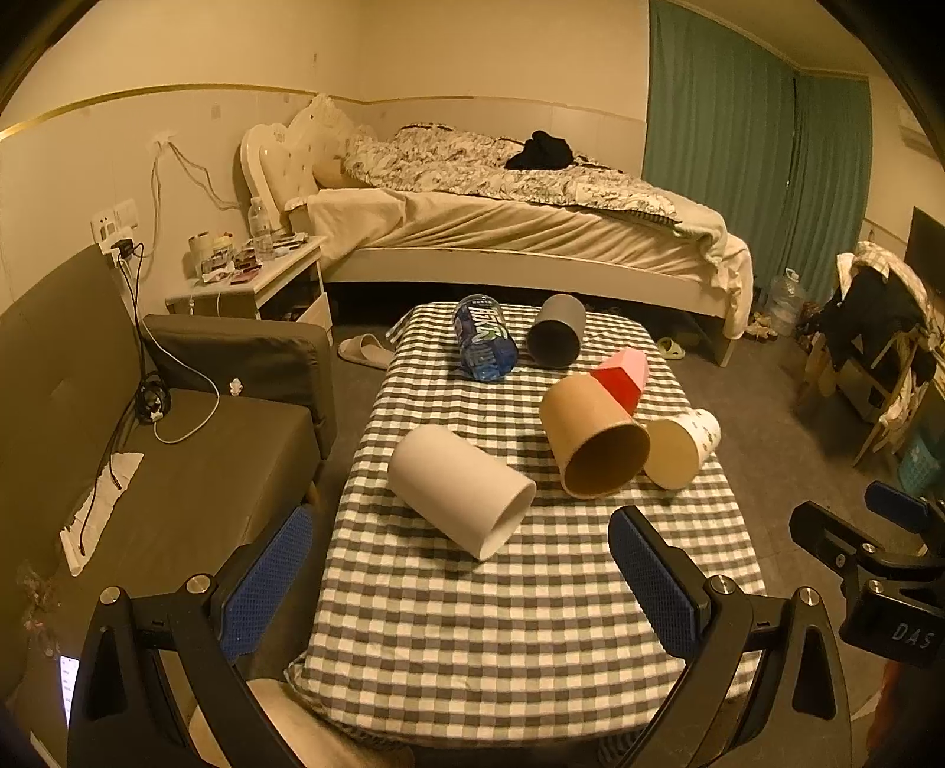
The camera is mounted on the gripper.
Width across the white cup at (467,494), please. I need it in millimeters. I'd estimate 64 mm.
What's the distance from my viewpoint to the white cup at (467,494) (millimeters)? Depth: 238 mm.
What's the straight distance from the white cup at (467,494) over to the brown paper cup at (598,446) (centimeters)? Around 16.7 cm.
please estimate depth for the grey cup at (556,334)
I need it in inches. About 17.2 in from the camera.
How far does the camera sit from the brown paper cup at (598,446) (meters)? Roughly 0.338 m from the viewpoint.
